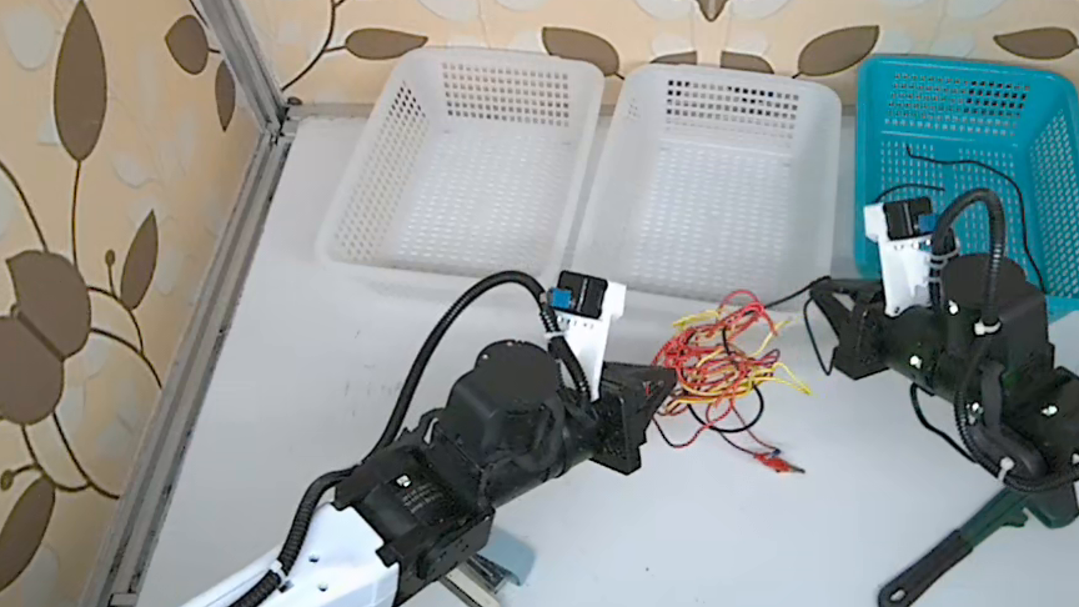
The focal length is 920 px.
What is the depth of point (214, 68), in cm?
114.7
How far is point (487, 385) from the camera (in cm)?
57.5
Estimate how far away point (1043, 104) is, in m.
1.129
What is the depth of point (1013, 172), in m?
1.153
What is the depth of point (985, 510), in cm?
87.7
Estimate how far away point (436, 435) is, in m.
0.601
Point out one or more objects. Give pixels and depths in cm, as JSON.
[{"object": "green black pipe wrench", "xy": [990, 520], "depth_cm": 86.5}]
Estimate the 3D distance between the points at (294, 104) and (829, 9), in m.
0.735
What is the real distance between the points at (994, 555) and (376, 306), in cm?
70.0
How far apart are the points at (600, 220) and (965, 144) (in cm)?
50.7
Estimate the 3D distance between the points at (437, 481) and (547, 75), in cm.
64.5
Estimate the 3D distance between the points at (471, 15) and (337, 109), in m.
0.240
